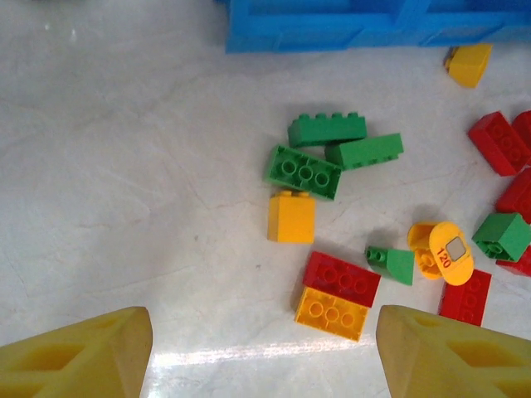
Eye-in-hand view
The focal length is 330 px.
> In the picture, if the small red lego seen at (463, 302) slid a little to the right, would the sideways gap between the small red lego seen at (463, 302) and the long green brick seen at (292, 169) widen?
yes
> To get the small red lego seen at (463, 302) out of the picture by the longest sideways route, do I slide it left or right?
left
